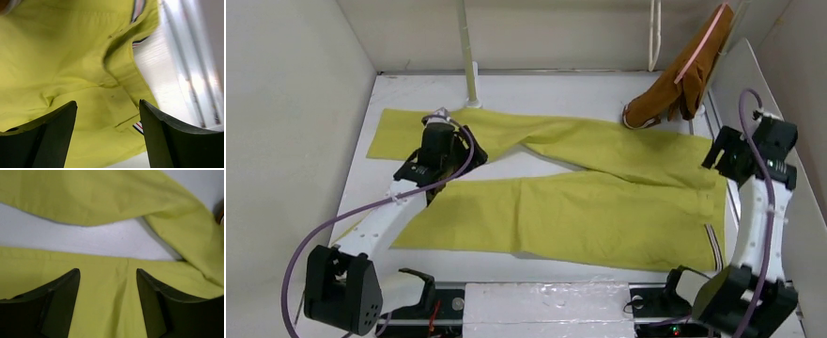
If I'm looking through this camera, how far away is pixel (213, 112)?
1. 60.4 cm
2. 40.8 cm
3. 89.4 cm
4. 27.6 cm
4. 27.6 cm
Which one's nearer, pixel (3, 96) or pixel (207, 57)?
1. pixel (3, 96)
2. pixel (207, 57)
2. pixel (207, 57)
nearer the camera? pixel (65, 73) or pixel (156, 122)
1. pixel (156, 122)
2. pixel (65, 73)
1. pixel (156, 122)
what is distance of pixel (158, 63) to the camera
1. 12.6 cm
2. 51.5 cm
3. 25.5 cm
3. 25.5 cm
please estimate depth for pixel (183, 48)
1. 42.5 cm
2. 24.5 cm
2. 24.5 cm
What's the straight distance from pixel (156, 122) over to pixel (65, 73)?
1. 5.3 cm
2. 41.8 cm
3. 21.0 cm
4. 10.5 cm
3. 21.0 cm
